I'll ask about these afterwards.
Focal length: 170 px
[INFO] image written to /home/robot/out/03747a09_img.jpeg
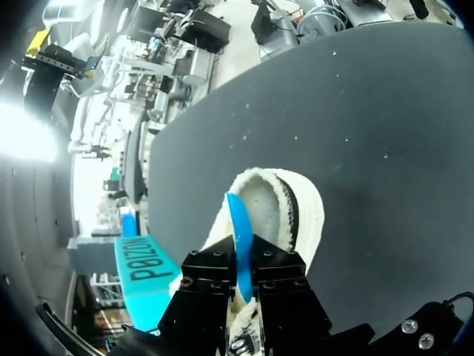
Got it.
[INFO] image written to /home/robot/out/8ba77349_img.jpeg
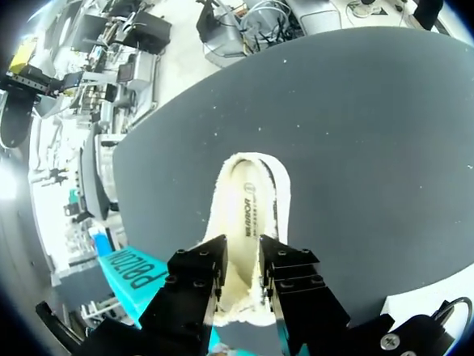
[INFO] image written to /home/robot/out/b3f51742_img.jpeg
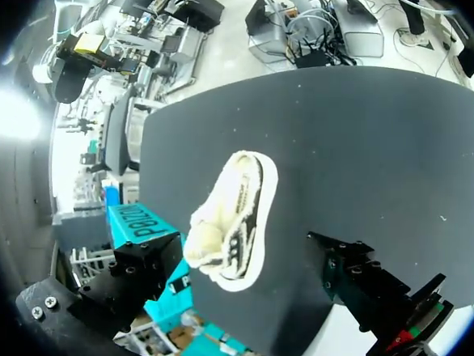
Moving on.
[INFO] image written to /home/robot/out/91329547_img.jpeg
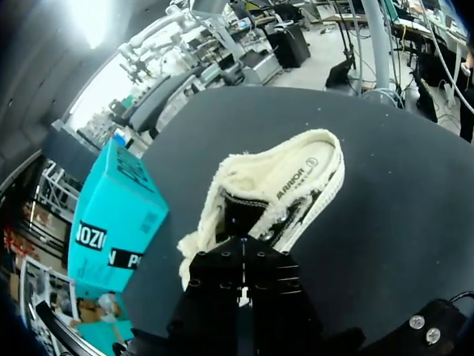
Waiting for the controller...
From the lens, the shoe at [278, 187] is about 18.6 cm away.
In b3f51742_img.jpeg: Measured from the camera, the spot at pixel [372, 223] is 16.9 cm away.
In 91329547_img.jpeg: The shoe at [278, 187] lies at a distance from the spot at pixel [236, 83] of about 226.0 cm.
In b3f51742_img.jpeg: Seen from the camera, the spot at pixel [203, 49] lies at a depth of 155.1 cm.
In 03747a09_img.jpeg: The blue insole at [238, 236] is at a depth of 9.9 cm.
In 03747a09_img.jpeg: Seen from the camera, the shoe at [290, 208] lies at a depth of 10.5 cm.
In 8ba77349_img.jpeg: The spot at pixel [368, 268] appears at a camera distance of 14.8 cm.
